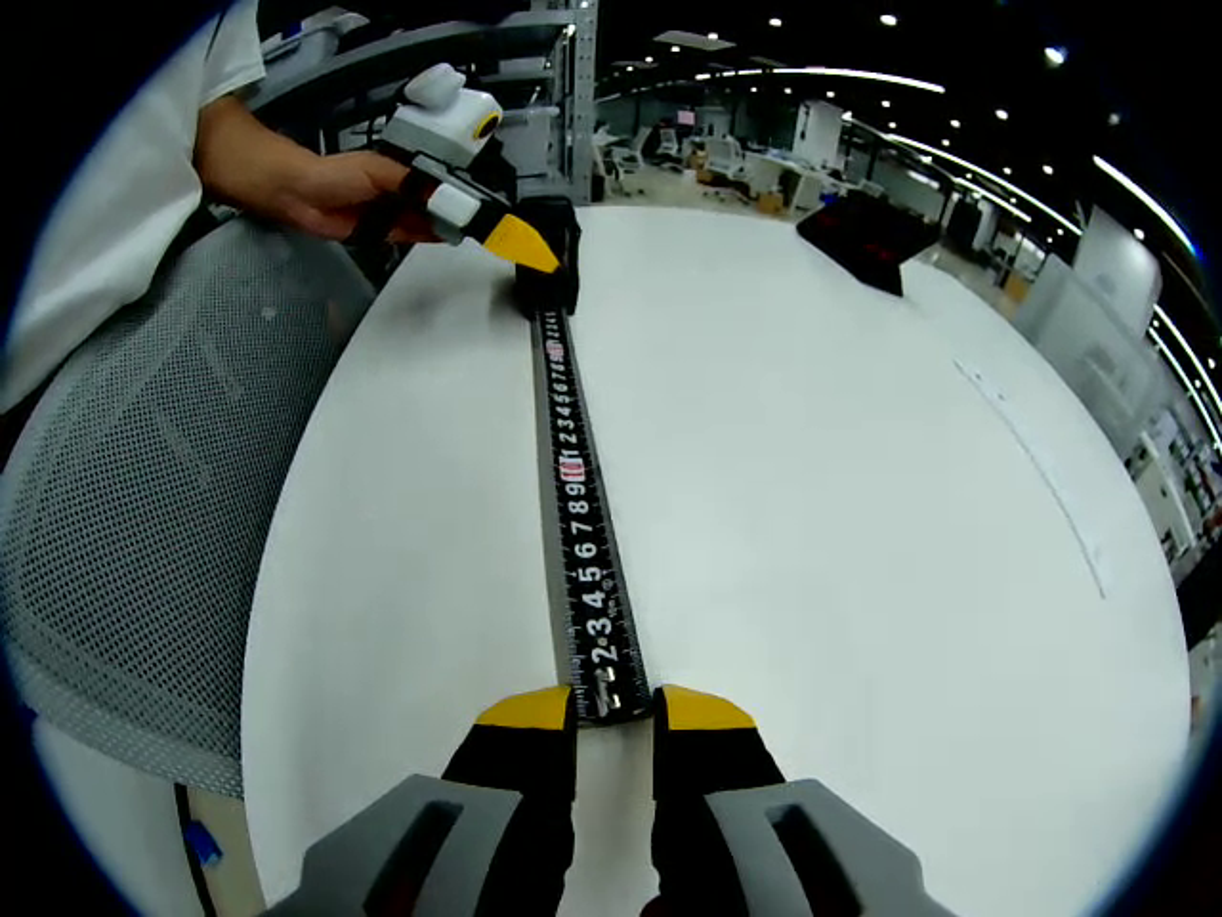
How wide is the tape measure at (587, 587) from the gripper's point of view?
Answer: The true width of the tape measure at (587, 587) is 2.6 cm.
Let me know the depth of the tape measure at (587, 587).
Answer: Seen from the camera, the tape measure at (587, 587) lies at a depth of 14.1 cm.
